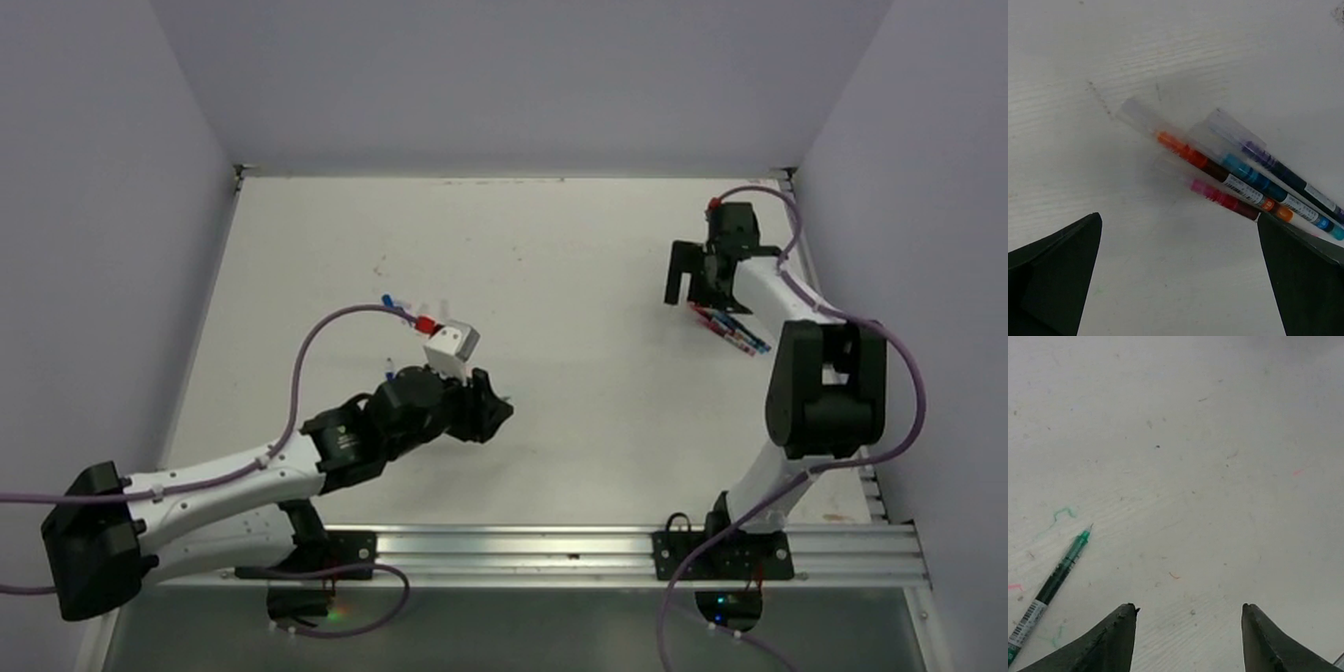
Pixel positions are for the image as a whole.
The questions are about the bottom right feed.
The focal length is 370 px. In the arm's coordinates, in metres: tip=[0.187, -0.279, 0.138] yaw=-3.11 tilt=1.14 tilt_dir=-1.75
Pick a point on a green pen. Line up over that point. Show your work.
Green pen: at (1039, 602)
Spot straight below the gripper: (1125, 624)
Error right in the image ≈ -0.060 m
Error up in the image ≈ 0.013 m
Image right, in the arm's axes = (cos(yaw), sin(yaw)) = (cos(-3.11), sin(-3.11)) = (-1.000, -0.032)
Image up, in the arm's axes = (-sin(yaw), cos(yaw)) = (0.032, -1.000)
Move = error right · image right + error up · image up = -0.060 · (-1.000, -0.032) + 0.013 · (0.032, -1.000) = (0.060, -0.011) m
Goal = tip + move = (0.187, -0.279) + (0.060, -0.011) = (0.247, -0.290) m
Distance to move = √(0.060² + (-0.011)²) = 0.061 m
Lined up already (within 0.02 m)? 0.061 ≥ 0.02, so no
